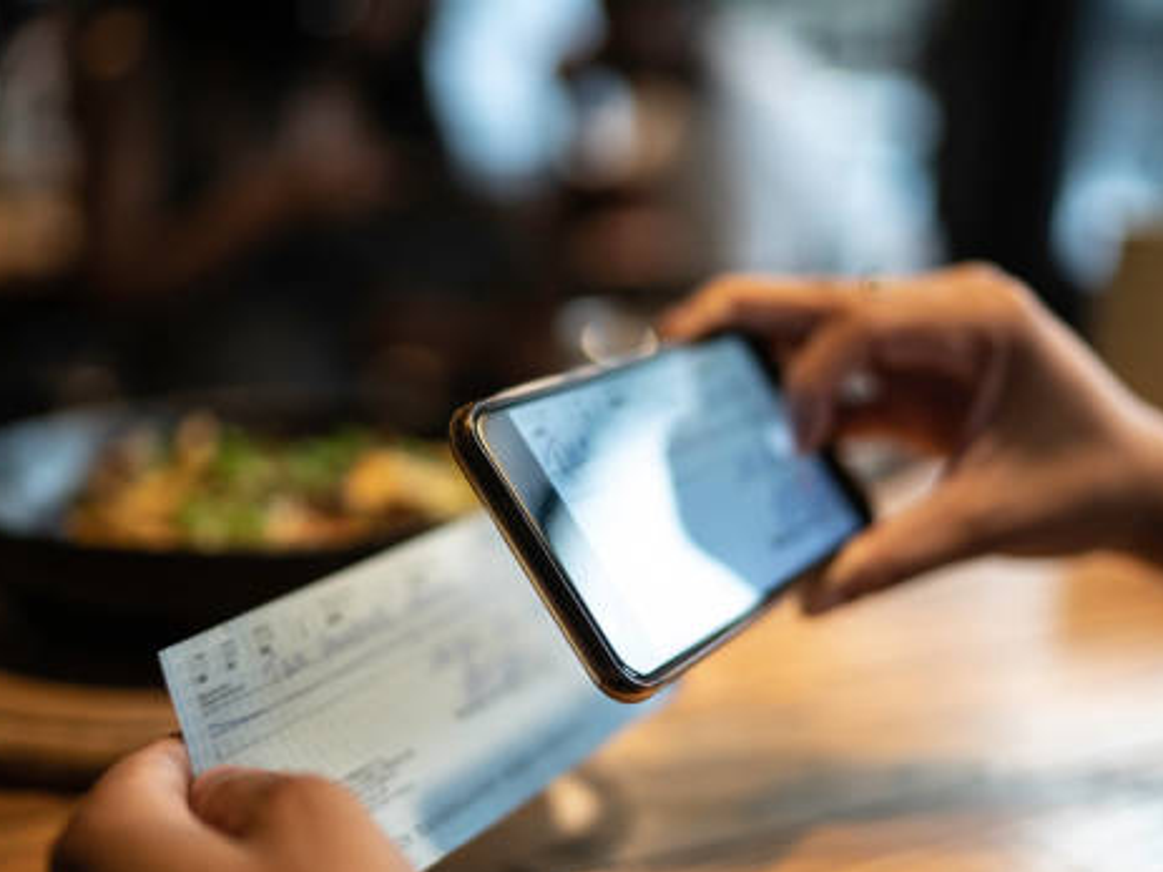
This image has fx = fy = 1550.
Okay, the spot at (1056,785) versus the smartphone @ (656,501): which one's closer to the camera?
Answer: the smartphone @ (656,501)
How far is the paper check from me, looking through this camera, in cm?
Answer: 36.8 centimetres
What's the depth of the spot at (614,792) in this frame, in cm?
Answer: 43.5 centimetres
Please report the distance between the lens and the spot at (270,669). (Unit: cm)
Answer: 34.1 centimetres
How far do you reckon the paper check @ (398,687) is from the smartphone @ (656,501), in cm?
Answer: 7.6 centimetres
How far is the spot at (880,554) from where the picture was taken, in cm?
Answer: 43.0 centimetres
